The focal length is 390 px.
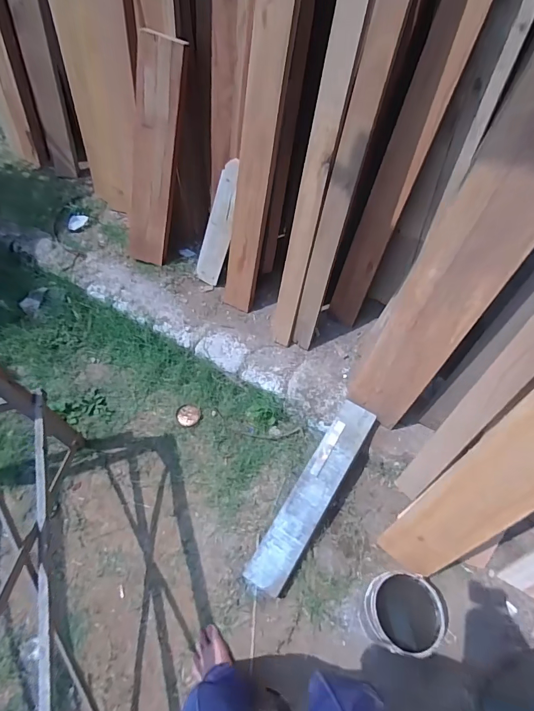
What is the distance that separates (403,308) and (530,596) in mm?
939

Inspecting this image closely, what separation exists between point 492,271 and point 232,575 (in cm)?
110.5

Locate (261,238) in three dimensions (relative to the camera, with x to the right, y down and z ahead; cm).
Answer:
(-2.0, -44.0, 144.9)

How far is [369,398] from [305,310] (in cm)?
39.6

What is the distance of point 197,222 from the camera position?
6.132 ft

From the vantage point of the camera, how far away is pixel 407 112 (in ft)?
3.672

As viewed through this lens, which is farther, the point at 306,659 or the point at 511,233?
the point at 306,659

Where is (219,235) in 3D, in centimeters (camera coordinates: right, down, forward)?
(-19.0, -48.1, 154.5)

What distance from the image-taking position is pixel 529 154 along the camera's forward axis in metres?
0.715

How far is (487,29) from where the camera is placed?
39.59 inches

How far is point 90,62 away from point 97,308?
96.3cm

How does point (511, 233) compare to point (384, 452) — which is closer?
point (511, 233)

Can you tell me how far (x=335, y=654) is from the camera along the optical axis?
1.088 meters

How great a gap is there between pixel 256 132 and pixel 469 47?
609 mm

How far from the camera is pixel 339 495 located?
4.352 feet

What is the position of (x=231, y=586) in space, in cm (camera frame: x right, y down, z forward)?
(-10.6, 69.6, 115.8)

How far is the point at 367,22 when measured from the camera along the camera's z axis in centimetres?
93.0

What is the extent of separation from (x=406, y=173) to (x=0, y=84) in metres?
2.129

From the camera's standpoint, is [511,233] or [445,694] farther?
[445,694]

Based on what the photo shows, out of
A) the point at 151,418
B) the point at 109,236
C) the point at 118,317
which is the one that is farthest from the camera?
the point at 109,236

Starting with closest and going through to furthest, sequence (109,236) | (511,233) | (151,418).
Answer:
1. (511,233)
2. (151,418)
3. (109,236)

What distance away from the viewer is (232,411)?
1476mm

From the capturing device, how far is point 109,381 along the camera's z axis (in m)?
1.576
